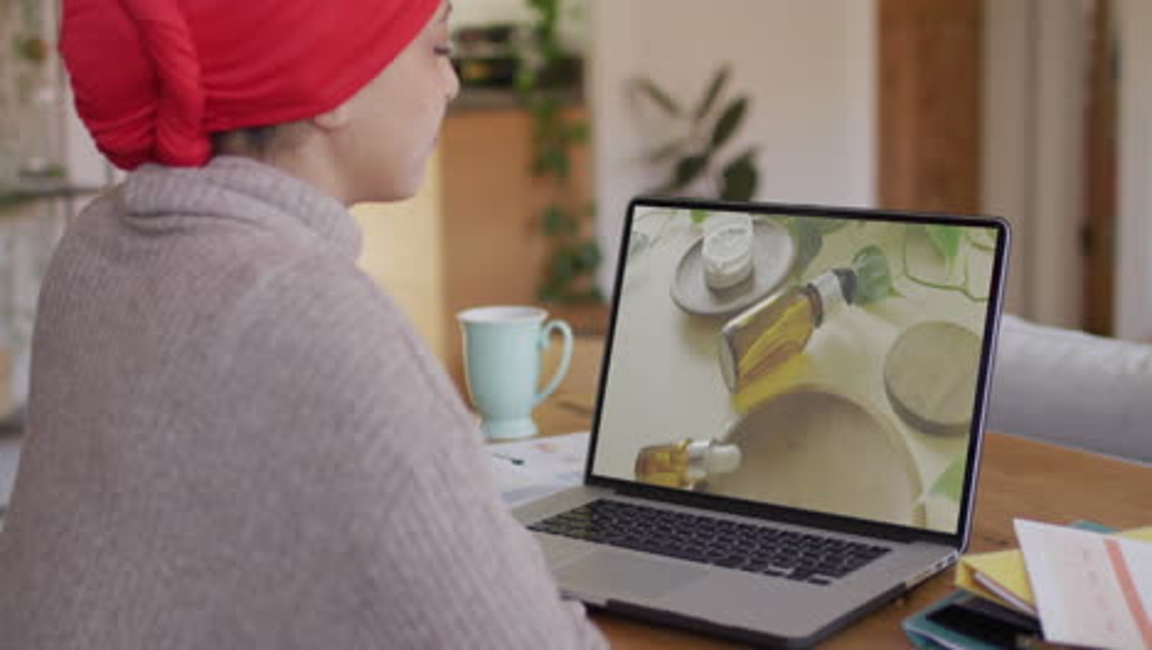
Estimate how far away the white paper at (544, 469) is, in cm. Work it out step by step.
Opposite edges: (492, 469), (586, 456)
Actual size ≈ 9.4 cm
Size in the image = sqrt((586 - 492)^2 + (469 - 456)^2) = 95 px
Focal length ≈ 1480 px
Depth = focal length * actual size / size in the image = 1480 * 9.4 / 95 = 146.4 cm
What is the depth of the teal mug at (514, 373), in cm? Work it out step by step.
Opposite edges: (512, 305), (512, 440)
Actual size ≈ 14.7 cm
Size in the image = 440 - 305 = 135 px
Depth = focal length * actual size / size in the image = 1480 * 14.7 / 135 = 161.2 cm
